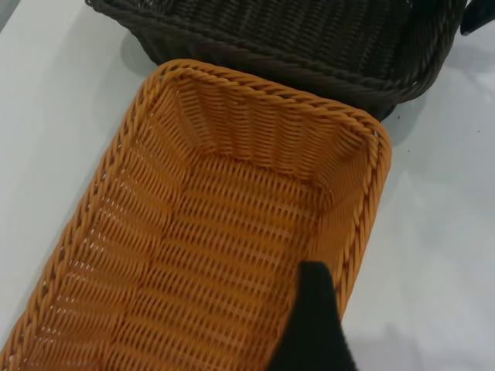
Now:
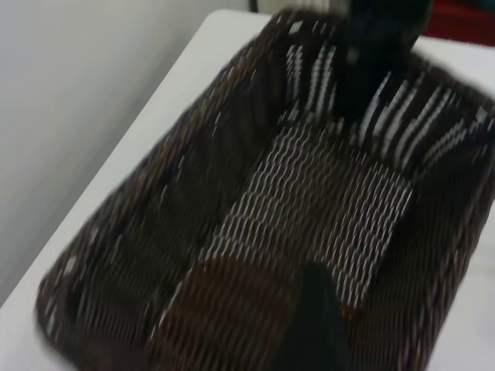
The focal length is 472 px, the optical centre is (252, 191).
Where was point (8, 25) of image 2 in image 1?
out of view
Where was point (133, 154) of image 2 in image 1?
out of view
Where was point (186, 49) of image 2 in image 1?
out of view
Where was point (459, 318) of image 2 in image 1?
[471, 148]
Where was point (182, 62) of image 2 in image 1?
out of view
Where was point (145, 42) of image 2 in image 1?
out of view
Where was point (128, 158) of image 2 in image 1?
out of view
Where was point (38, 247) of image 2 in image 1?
out of view
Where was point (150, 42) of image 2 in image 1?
out of view
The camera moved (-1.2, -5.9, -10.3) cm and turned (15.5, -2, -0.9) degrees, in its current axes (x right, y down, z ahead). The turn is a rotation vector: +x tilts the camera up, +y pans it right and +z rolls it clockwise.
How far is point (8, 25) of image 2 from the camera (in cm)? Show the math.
In image 1: out of view, so can't triangulate
Depth ≈ 61.9 cm
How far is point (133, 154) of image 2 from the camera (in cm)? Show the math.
In image 1: out of view, so can't triangulate
Depth ≈ 76.1 cm
